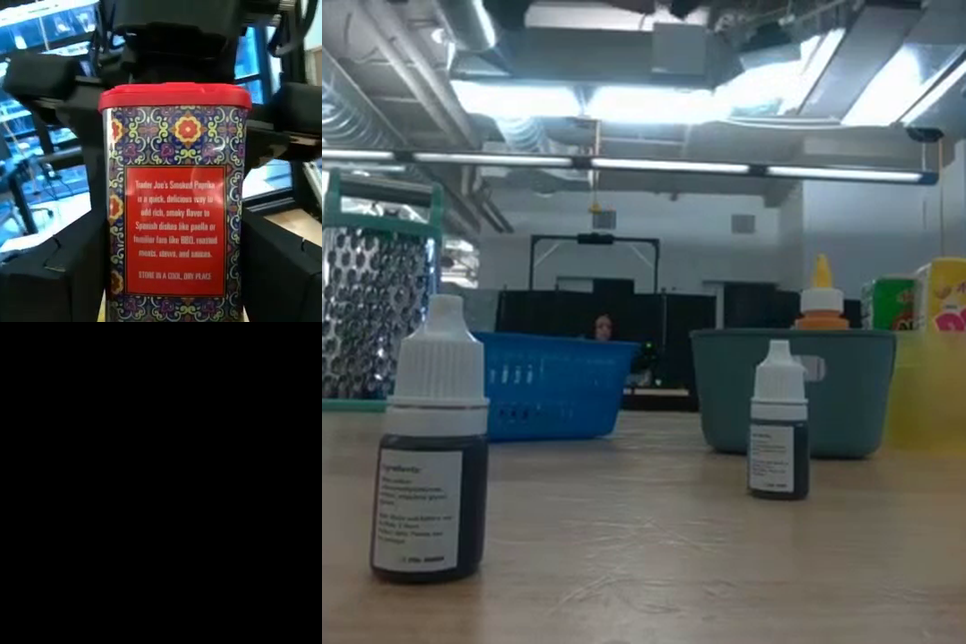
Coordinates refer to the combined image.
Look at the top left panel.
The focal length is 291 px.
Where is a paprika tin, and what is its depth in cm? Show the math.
Position in the image: (175, 191)
Opposite edges: (106, 201), (241, 201)
Apparent size = 241 − 106 = 135 px
Physical size ≈ 3.9 cm
Depth = focal length × physical size / apparent size = 291 × 3.9 / 135 = 8.4 cm
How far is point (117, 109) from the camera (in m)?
0.08
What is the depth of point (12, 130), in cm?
311.9
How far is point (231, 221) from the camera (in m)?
0.08
